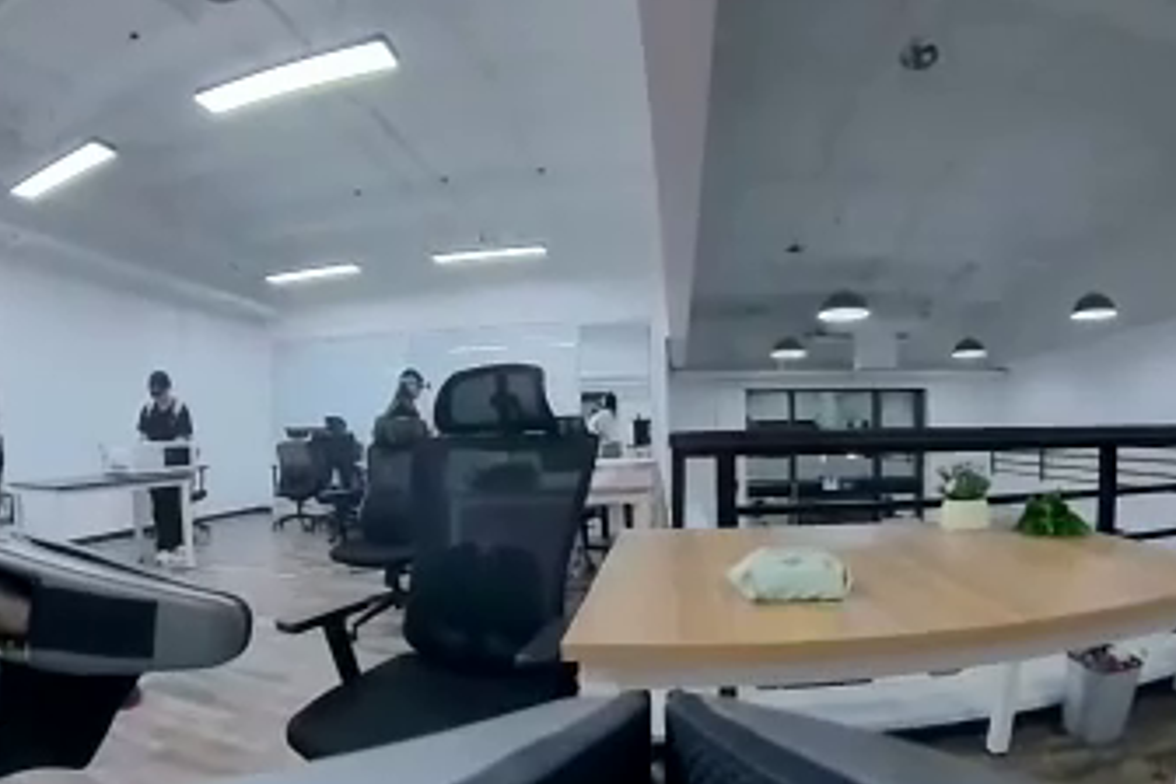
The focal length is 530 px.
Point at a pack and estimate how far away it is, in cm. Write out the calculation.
Position in the image: (789, 572)
Edges: (729, 575), (845, 575)
Span in the image = 845 - 729 = 116 px
Real span ≈ 17.6 cm
Depth = focal length · real span / span in the image = 530 · 17.6 / 116 = 80.4 cm
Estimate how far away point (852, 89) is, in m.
3.306
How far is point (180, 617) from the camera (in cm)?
12.8
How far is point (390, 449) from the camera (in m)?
2.939
